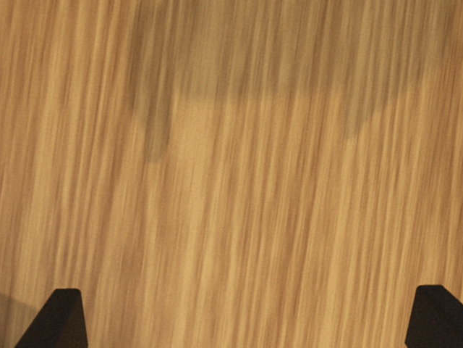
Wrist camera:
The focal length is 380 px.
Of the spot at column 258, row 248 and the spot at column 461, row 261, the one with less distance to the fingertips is the spot at column 258, row 248.
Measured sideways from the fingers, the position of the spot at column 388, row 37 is 2.8 inches to the right.
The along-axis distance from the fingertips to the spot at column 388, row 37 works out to 4.2 inches.
